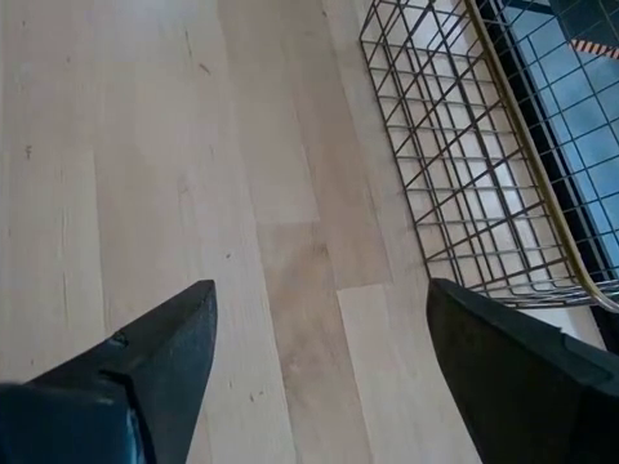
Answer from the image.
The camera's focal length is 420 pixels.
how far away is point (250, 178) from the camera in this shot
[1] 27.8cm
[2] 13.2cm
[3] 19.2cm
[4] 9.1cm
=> 1
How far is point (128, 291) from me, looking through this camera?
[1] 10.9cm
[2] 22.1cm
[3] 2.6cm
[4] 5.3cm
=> 2
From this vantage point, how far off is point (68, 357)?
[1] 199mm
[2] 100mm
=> 1
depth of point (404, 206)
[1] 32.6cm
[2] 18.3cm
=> 1
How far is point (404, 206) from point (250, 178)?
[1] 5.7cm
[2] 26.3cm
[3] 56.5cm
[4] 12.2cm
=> 4
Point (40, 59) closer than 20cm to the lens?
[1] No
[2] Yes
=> 1
